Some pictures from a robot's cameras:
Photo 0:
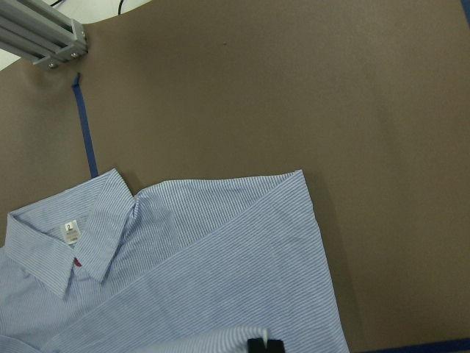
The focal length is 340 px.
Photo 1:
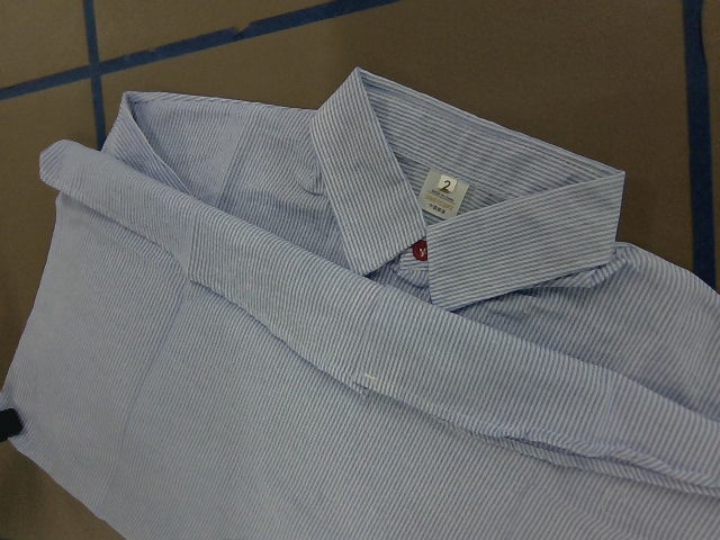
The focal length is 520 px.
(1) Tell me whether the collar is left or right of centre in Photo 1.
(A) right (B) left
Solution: A
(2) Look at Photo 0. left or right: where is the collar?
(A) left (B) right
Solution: A
